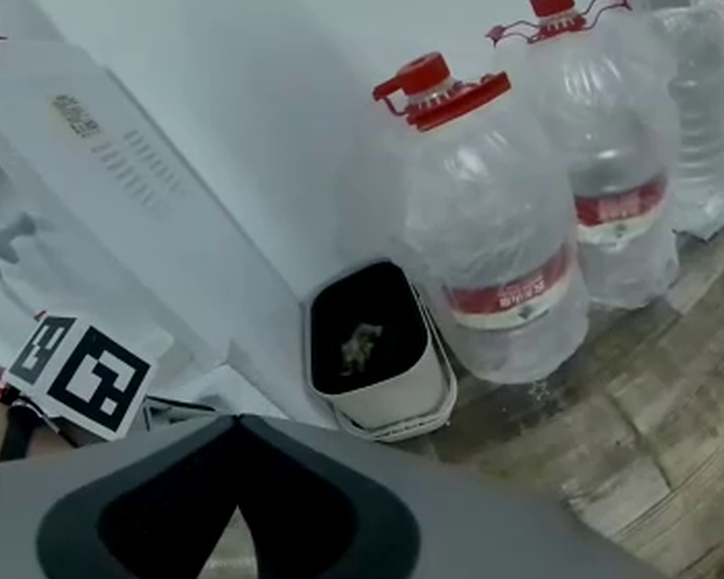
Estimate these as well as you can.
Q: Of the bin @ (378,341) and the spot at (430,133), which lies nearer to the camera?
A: spot at (430,133)
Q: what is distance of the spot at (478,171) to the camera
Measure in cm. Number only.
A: 34.0
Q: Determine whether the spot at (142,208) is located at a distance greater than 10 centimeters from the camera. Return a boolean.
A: true
